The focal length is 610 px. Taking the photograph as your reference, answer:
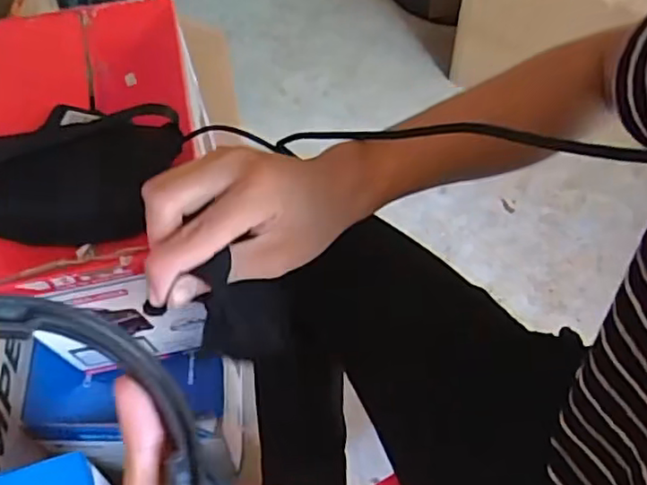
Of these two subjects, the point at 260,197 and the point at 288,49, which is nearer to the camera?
the point at 260,197

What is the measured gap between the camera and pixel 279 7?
180.3 centimetres

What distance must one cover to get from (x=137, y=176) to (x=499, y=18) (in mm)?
1000

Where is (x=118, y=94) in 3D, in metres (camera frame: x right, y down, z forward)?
(-0.252, -0.182, 0.772)

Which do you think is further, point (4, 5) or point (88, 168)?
point (4, 5)

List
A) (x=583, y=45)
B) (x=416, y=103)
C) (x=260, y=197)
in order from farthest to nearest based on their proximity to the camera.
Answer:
(x=416, y=103), (x=583, y=45), (x=260, y=197)

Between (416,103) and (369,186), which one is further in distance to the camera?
(416,103)

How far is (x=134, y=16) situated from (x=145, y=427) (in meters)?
0.680

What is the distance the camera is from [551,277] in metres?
1.307

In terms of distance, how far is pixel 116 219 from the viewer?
627 mm

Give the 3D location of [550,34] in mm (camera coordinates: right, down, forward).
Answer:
(505, -462, 1359)

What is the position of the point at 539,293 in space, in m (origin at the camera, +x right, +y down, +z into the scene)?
(0.461, 0.109, 1.291)

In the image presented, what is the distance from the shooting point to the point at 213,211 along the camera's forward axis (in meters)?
0.310

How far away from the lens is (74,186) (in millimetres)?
607

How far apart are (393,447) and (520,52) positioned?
1101 millimetres

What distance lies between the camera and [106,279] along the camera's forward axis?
62.9 centimetres

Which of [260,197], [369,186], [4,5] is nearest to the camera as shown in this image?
[260,197]

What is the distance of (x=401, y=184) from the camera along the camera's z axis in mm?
403

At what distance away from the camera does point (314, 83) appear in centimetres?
163.9

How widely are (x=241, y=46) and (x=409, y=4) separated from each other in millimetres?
632

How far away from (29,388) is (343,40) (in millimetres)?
1303

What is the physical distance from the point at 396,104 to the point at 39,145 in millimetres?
1132

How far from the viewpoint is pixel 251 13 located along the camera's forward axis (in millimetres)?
1772
